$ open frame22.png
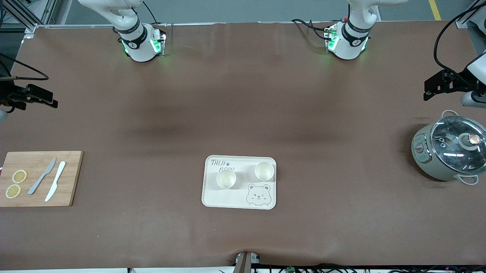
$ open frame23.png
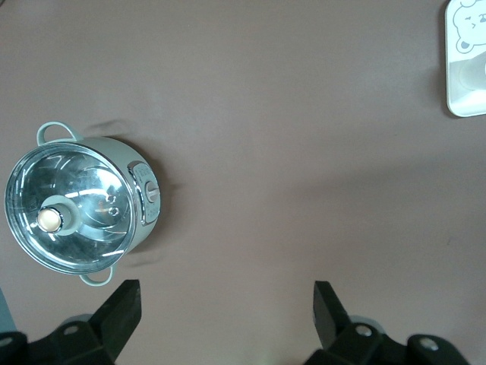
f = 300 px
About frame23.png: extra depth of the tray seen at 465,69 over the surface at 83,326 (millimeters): 446
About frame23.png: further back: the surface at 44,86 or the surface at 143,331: surface at 143,331
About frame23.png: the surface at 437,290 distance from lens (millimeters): 645
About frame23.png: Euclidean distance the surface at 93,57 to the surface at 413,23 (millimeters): 627
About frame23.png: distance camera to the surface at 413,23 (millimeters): 548
